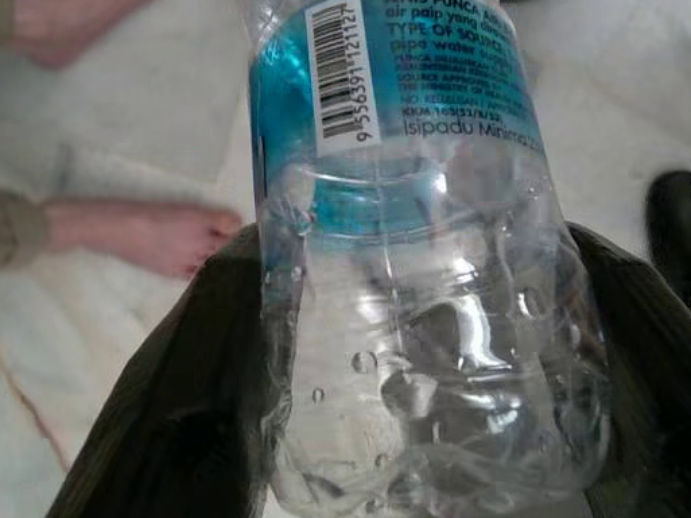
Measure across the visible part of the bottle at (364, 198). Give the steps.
Actual size ~ 4.5 cm
Edge pixels: (257, 206), (551, 186)
Apparent size = sqrt((551 - 257)**2 + (206 - 186)**2) = 295 px
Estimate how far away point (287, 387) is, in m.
0.075
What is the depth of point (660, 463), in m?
0.062
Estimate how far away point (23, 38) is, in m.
0.608
